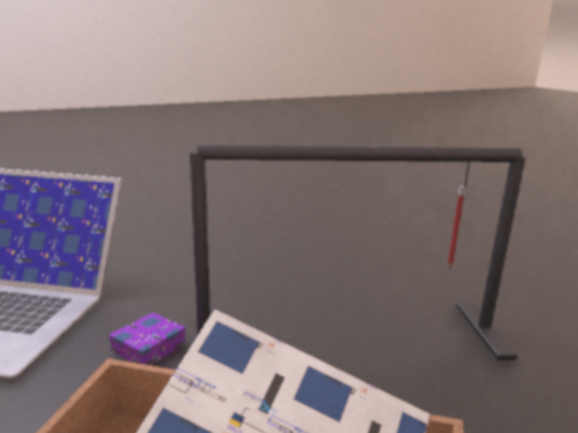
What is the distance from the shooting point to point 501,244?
776 mm

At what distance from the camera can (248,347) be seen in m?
0.478

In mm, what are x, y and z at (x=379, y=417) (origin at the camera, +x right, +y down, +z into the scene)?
(80, 178, 459)

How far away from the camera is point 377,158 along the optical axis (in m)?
0.715

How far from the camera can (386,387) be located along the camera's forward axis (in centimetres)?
69.7

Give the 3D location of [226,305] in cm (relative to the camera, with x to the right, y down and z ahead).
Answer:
(-10.7, 15.1, 89.5)

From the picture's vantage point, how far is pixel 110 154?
1895mm

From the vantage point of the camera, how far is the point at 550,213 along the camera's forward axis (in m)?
1.414

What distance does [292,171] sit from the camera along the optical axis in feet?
5.736

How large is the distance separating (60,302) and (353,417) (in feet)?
1.943

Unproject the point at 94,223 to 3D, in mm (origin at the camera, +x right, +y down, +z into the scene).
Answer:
(-335, 12, 919)

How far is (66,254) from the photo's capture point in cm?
91.2

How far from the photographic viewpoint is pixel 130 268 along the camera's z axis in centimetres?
102.2
